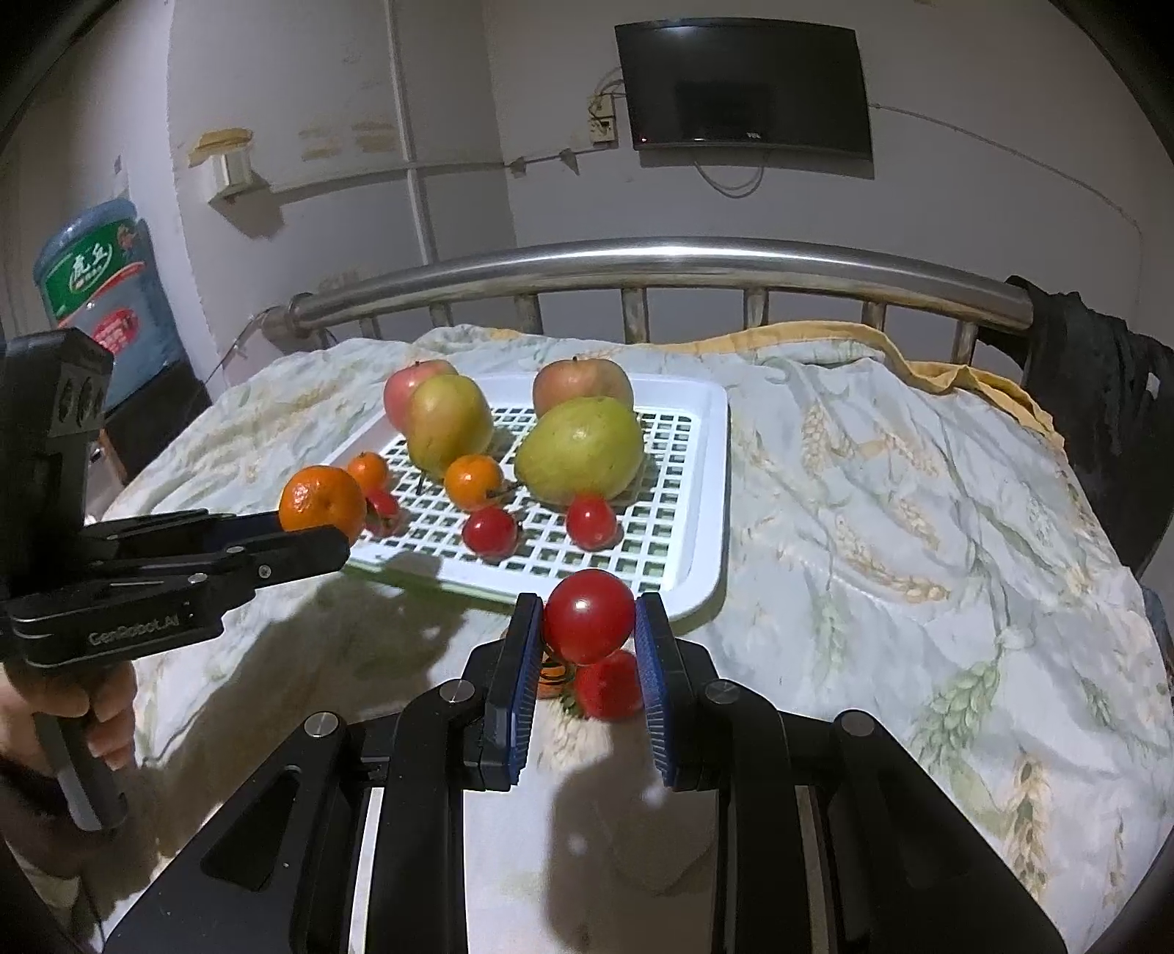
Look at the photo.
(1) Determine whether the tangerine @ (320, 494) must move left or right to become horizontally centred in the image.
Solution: Right
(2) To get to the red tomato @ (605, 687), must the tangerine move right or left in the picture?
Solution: Right
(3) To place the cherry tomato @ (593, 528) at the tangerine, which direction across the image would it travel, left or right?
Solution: Left
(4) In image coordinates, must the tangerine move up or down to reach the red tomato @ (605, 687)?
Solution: Down
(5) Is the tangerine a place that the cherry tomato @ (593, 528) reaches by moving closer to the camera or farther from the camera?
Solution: Closer
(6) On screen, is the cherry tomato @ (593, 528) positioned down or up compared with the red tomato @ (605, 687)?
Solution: Up
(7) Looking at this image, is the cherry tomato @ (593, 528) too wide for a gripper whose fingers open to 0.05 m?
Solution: No
